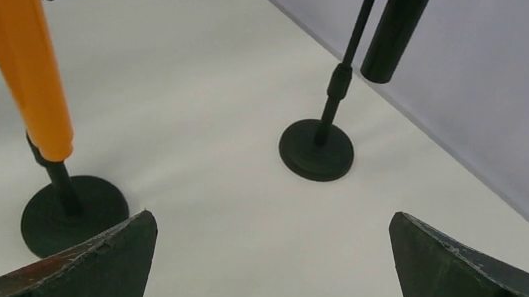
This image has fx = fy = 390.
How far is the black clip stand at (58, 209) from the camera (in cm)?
43.4
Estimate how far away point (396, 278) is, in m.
0.464
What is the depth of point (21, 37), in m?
0.222
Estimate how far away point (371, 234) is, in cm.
49.8
